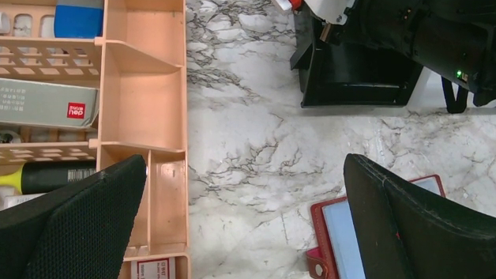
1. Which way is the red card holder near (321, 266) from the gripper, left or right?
right
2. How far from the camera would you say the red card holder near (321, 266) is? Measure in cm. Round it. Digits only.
32
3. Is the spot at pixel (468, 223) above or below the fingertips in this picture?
below
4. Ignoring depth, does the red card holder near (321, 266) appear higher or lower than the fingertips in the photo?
lower
